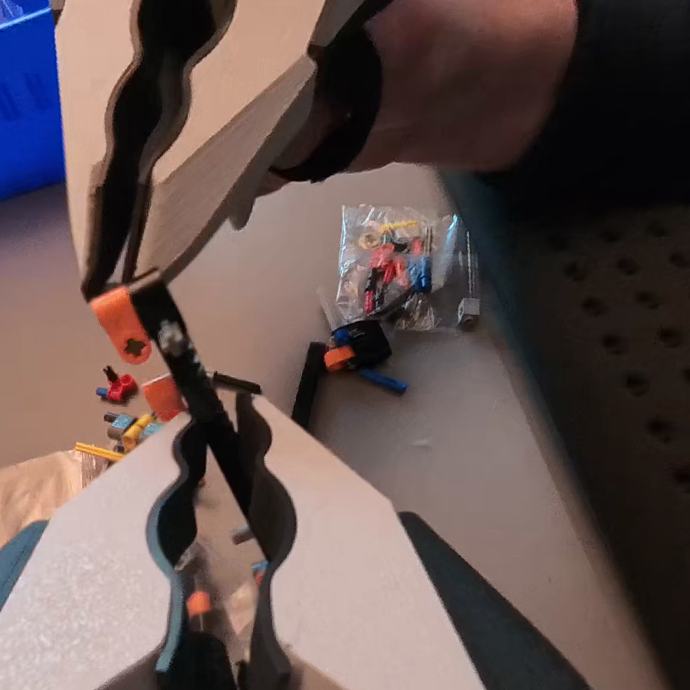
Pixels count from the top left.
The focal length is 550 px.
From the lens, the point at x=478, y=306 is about 12 inches away.
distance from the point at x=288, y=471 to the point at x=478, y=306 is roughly 9 inches
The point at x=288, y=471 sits 4 inches from the camera.
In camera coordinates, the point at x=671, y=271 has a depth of 12 inches.
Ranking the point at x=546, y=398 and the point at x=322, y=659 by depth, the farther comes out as the point at x=546, y=398.
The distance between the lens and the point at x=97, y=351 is 12 inches.
